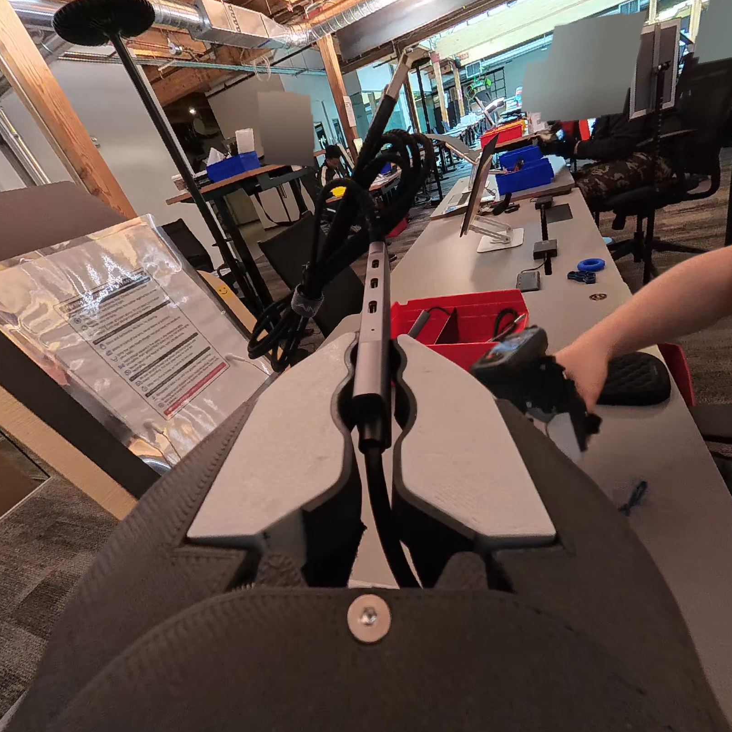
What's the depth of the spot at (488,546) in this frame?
Approximately 62 mm.
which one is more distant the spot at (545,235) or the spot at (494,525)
The spot at (545,235).
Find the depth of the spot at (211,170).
Looks like 2413 mm.
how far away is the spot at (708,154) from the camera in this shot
Roughly 1704 mm from the viewpoint.
